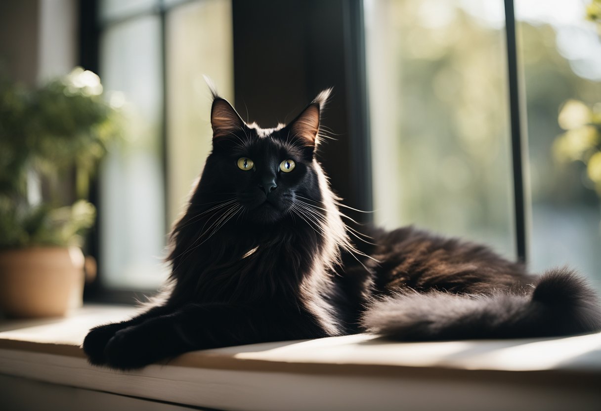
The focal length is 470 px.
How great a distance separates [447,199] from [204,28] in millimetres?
4785

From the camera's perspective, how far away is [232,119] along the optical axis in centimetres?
125

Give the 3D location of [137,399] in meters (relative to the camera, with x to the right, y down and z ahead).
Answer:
(-0.37, 0.44, 1.05)

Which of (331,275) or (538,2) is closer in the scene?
(331,275)

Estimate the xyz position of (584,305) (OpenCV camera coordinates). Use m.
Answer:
(0.63, 0.22, 1.03)

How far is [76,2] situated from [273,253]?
2752 millimetres

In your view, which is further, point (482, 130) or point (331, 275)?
point (482, 130)

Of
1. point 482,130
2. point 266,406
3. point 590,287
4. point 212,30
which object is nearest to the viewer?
point 266,406

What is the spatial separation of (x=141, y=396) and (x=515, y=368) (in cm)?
78

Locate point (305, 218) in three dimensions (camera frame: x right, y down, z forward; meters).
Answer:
(0.01, 0.03, 1.24)

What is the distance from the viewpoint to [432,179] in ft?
21.6

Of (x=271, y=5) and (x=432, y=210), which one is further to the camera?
(x=432, y=210)

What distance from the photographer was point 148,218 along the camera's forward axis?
2.92m

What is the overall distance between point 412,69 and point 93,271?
522 cm

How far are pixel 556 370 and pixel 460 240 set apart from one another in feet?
2.65

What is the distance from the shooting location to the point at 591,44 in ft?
7.72

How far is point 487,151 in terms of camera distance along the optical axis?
21.1ft

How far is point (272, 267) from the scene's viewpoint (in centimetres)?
117

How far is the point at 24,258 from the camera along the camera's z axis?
6.63 ft

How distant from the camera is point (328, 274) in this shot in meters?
1.31

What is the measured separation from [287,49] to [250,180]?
1.13m

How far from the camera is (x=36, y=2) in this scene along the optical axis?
2.84 m

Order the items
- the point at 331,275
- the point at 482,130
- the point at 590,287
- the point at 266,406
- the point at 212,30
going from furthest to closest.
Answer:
1. the point at 482,130
2. the point at 212,30
3. the point at 331,275
4. the point at 590,287
5. the point at 266,406
